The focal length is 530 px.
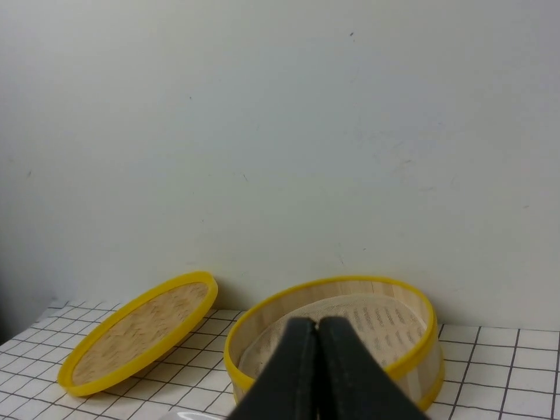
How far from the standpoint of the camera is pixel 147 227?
2.922 feet

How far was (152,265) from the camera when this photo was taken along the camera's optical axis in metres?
0.925

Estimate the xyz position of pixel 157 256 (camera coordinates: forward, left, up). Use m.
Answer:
(0.910, 0.209, -0.079)

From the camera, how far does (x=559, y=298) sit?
0.607 m

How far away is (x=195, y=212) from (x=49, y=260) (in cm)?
41.0

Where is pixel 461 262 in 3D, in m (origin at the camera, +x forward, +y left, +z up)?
(0.648, -0.224, -0.065)

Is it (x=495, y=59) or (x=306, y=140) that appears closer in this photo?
(x=495, y=59)

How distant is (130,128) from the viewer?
2.676 ft

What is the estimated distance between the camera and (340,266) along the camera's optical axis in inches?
29.10

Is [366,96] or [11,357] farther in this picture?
[11,357]

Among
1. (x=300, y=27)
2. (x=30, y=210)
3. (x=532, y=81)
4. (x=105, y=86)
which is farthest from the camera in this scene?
(x=30, y=210)

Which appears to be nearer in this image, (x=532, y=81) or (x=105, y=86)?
(x=532, y=81)

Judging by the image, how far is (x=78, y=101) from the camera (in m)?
0.844

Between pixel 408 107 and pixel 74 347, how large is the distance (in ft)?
1.918

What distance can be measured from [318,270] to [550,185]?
1.080ft

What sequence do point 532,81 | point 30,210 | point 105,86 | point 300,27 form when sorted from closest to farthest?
point 532,81, point 300,27, point 105,86, point 30,210

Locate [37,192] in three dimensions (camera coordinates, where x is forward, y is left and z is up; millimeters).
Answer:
(990, 443, 32)

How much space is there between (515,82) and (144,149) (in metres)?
0.530

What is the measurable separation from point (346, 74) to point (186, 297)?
434 millimetres

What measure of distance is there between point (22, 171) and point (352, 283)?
25.31 inches

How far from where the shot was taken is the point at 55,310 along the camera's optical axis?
1.066 meters

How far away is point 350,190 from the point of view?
2.228ft

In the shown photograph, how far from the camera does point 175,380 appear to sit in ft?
2.269
